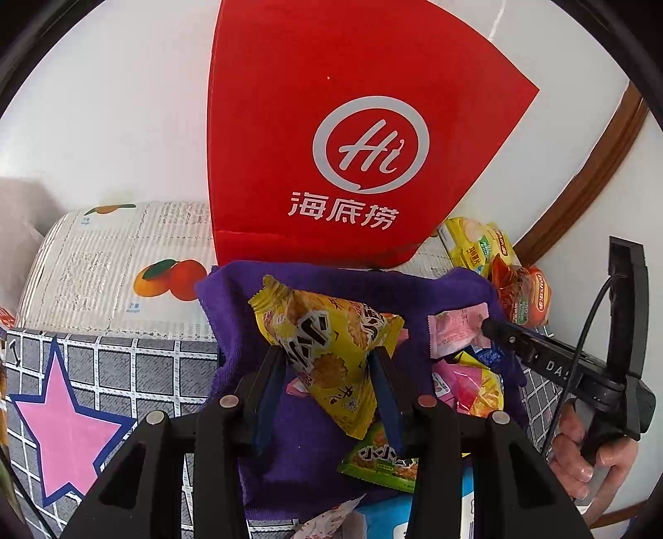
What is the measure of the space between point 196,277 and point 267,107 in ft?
0.591

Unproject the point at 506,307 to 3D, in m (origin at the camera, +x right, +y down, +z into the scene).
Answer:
(0.255, 0.028, 0.296)

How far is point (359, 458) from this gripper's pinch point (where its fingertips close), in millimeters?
113

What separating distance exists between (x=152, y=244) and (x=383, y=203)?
9.91 inches

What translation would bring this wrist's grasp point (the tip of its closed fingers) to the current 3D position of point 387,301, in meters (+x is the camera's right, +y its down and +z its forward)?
(0.064, -0.020, 0.134)

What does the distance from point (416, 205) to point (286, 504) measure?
0.895 feet

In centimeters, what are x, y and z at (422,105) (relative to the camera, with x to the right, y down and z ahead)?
(6.2, -11.8, 12.5)

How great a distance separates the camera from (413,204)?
0.684 feet

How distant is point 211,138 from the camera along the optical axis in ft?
0.435

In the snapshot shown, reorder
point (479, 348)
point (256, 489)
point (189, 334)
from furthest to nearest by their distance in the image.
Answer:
1. point (479, 348)
2. point (189, 334)
3. point (256, 489)

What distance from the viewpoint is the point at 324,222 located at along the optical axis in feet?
0.722

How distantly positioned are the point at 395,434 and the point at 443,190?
0.203 meters

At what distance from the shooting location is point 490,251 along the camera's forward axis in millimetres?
330

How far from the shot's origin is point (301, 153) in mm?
156

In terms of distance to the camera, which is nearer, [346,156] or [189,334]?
[346,156]

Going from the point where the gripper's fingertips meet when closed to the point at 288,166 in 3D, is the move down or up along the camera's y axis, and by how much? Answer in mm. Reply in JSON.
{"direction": "up", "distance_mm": 121}

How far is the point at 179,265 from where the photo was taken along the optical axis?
0.782ft

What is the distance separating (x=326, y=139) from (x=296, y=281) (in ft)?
0.414

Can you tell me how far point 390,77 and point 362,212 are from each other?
0.120 metres

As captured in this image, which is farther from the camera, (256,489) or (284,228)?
(284,228)

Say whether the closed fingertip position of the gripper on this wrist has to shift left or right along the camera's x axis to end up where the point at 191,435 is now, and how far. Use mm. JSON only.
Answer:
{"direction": "left", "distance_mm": 43}

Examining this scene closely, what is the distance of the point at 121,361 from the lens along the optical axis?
0.163m

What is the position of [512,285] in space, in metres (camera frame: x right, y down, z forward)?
(0.270, -0.003, 0.298)

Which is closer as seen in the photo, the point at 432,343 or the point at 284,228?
the point at 284,228

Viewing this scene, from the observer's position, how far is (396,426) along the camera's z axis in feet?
0.230

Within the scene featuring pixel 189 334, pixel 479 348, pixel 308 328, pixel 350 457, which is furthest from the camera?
pixel 479 348

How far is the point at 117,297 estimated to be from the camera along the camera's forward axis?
0.195 meters
